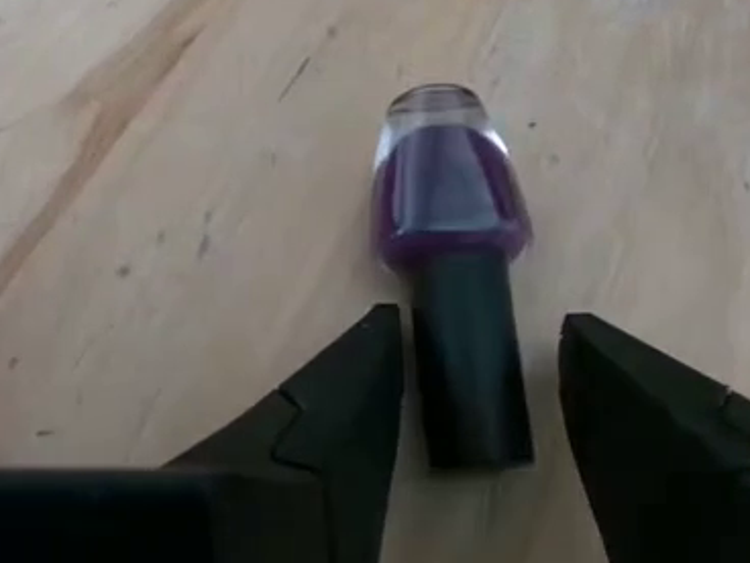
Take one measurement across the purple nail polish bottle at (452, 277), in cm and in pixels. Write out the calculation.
Real size ≈ 6.1 cm
Opposite edges: (451, 86), (454, 467)
Size in pixels = √((454 − 451)² + (467 − 86)²) = 381 px
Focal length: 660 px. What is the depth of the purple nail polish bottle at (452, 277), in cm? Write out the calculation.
Depth = focal length × real size ÷ size in pixels = 660 × 6.1 ÷ 381 = 10.6 cm
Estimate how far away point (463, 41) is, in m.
0.131
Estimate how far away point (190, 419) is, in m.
0.098
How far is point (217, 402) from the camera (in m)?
0.099
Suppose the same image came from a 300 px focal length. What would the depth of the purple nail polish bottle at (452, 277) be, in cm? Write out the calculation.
Depth = focal length × real size ÷ size in pixels = 300 × 6.1 ÷ 381 = 4.8 cm
